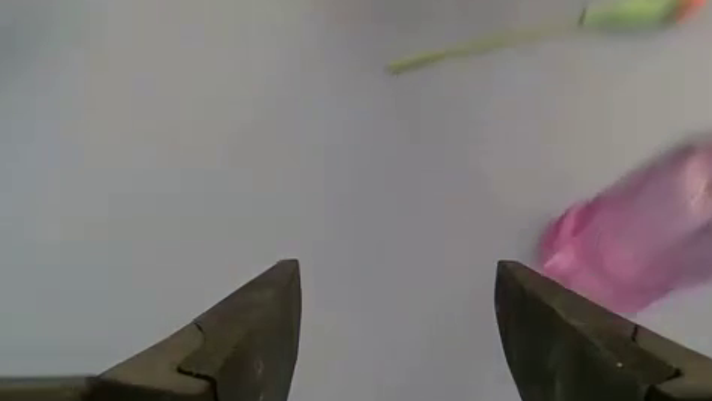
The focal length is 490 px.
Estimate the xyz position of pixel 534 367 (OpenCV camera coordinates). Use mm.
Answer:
(32, 30, 86)

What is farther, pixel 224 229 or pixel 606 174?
pixel 606 174

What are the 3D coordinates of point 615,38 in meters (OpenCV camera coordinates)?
(0.209, -0.131, 0.388)

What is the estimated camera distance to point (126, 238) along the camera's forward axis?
223 millimetres

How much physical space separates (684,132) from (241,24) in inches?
12.90

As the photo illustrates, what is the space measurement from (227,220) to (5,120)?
11.6cm

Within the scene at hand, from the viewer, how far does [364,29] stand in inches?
12.66

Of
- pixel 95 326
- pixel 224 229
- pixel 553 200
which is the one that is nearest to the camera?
pixel 95 326

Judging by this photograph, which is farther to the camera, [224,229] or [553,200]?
[553,200]

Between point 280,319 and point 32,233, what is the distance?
7.24 inches

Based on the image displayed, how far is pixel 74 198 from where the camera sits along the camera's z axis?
224 mm

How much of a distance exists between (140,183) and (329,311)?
0.365 ft

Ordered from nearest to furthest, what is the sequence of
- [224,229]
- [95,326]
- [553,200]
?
[95,326] < [224,229] < [553,200]

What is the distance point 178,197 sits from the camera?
0.779 feet

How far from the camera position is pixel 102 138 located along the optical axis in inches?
9.45

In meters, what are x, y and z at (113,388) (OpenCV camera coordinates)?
(-0.019, 0.015, 0.038)

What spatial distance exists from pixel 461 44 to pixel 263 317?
306mm

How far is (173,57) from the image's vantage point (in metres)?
0.272

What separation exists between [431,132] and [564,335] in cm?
23.0

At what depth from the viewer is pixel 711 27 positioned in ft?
1.412

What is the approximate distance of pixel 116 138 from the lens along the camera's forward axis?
242 millimetres

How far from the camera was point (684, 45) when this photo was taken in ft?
1.339

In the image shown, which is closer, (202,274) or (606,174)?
(202,274)
